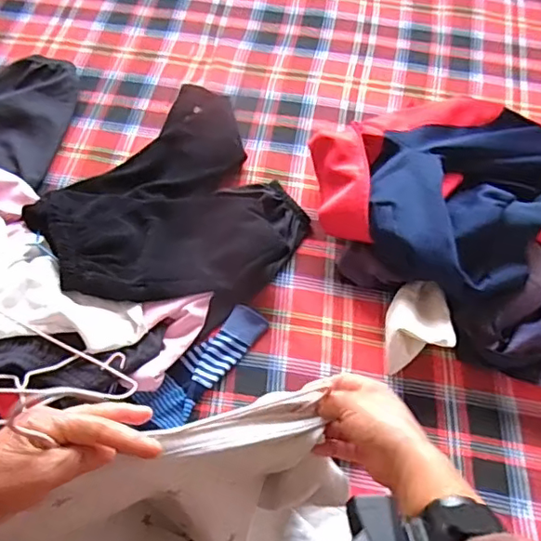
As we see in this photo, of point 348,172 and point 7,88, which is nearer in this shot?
point 348,172

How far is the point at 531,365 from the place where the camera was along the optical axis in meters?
0.838

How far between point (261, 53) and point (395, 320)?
0.641 m

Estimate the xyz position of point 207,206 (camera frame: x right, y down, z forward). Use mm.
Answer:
(-104, -102, 909)

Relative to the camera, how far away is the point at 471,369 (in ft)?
2.796

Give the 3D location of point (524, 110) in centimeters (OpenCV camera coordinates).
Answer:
(48.3, -30.7, 115.5)

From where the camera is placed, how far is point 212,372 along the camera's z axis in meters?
0.790

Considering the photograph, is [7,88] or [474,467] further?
[7,88]

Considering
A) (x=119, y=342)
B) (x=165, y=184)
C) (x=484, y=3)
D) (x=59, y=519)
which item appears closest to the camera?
(x=59, y=519)

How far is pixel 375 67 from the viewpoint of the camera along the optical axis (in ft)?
3.870

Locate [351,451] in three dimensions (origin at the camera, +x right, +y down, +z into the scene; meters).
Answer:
(0.072, 0.163, 0.511)

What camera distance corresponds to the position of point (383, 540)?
0.377 m

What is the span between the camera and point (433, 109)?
97.9cm

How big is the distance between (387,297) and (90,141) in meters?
0.587

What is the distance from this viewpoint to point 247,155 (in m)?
1.011

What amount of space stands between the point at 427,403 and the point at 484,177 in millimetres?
368

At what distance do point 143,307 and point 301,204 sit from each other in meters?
0.343

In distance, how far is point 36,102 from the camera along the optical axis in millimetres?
1004

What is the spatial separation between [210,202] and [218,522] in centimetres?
51.8

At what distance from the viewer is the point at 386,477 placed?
0.440 meters

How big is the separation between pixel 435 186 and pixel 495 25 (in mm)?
616

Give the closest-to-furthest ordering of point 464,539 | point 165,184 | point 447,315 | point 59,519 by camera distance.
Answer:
point 464,539
point 59,519
point 447,315
point 165,184

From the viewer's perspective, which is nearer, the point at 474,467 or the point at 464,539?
the point at 464,539
